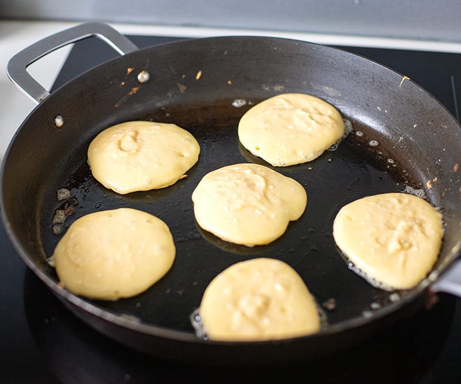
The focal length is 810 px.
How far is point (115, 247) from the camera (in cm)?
56.7
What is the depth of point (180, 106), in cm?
69.6
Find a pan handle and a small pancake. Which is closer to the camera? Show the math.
Pan handle: at (55, 44), depth: about 64.8 cm
Small pancake: at (113, 254), depth: about 56.2 cm
Compare the depths: 56.2 < 64.8
Answer: small pancake
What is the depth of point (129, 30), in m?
0.79
